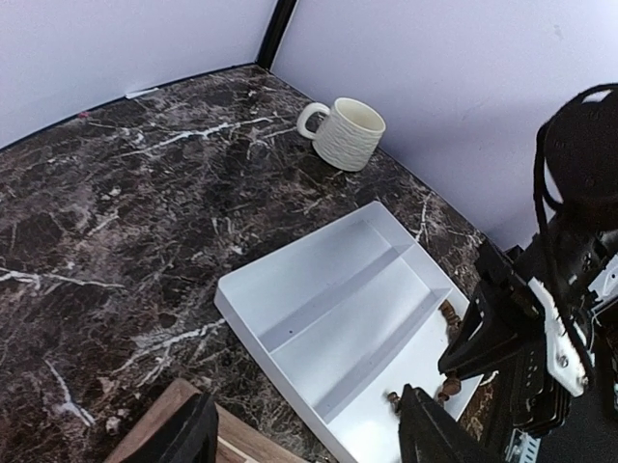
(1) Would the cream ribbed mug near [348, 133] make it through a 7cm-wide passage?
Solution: no
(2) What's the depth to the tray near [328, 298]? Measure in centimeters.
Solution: 36.6cm
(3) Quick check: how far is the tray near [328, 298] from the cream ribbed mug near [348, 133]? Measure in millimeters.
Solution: 252mm
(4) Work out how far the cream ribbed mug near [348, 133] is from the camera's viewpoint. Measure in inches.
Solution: 18.8in
